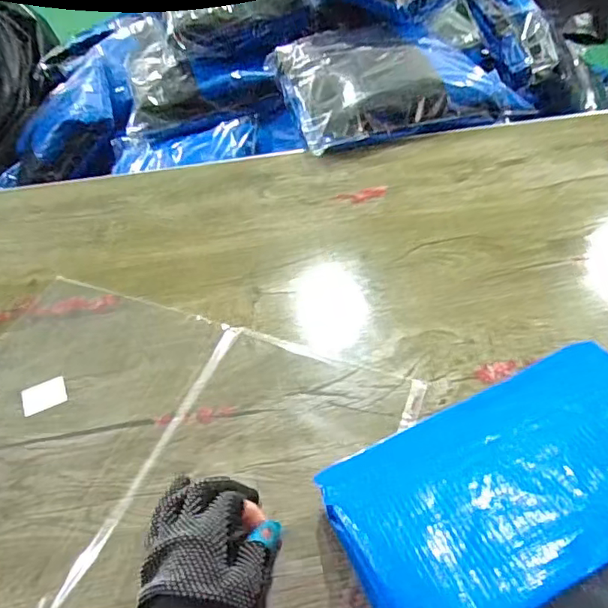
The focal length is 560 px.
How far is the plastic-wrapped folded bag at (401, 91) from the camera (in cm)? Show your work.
Edge pixels: (306, 148), (533, 104)
Physical size ≈ 32.7 cm
Apparent size = √((533 - 306)² + (148 - 104)²) = 231 px
Distance from the camera = focal length · physical size / apparent size = 560 · 32.7 / 231 = 79.3 cm
